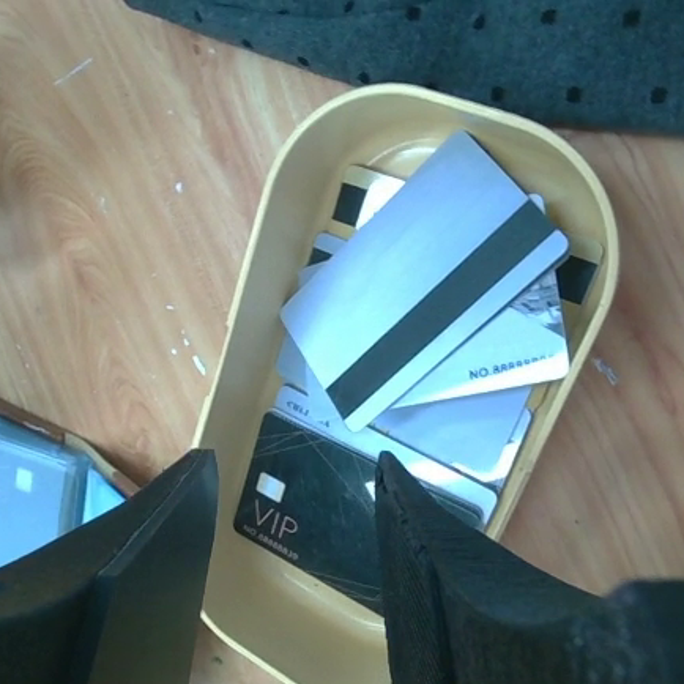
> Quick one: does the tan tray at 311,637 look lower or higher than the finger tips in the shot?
In the shot, the tan tray at 311,637 appears lower than the finger tips.
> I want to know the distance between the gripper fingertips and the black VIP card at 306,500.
I estimate 10 cm.
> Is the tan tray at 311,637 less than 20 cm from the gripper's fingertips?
yes
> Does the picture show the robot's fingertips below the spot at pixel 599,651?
No.
